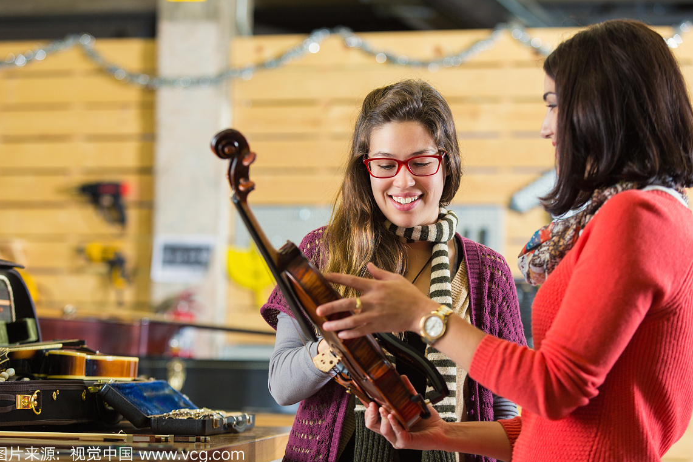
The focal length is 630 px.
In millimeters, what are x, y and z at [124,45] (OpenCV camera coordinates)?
(-1563, -1305, 4409)

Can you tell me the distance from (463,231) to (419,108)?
8.52 ft

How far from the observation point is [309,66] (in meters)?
4.16

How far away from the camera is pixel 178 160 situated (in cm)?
411

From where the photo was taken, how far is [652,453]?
34.4 inches

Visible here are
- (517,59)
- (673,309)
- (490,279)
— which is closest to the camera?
(673,309)

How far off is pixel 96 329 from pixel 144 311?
1.41 meters

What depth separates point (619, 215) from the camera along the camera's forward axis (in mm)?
825

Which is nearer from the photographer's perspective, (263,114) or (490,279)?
(490,279)

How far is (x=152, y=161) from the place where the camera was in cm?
430

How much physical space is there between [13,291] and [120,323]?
4.68ft

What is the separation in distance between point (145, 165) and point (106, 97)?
1.87 ft

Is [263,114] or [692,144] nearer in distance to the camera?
[692,144]

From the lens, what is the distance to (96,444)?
3.38 feet

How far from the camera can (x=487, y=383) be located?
2.80ft

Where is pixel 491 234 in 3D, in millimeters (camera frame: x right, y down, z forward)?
(910, 19, 3943)

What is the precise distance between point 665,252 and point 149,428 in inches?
37.6

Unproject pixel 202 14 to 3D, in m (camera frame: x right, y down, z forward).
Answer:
(-0.95, -1.43, 4.17)

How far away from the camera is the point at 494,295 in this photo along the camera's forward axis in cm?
142

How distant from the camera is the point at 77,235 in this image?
436cm

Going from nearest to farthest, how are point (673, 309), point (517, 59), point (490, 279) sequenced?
point (673, 309) → point (490, 279) → point (517, 59)

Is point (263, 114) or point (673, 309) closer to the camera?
point (673, 309)

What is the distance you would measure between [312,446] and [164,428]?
0.97ft
